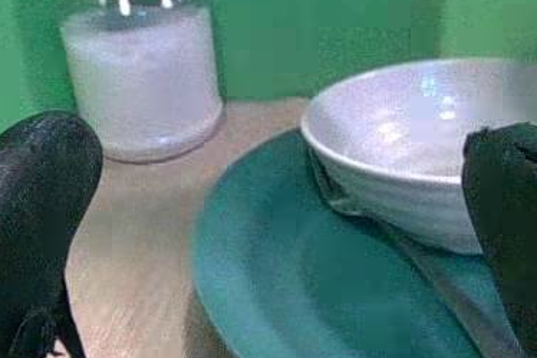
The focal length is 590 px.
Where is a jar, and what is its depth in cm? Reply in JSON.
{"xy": [135, 17], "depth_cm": 37.8}
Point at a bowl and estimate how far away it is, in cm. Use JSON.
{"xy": [388, 128], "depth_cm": 33.8}
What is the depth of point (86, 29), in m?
0.381
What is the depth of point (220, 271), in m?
0.259
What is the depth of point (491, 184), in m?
0.088
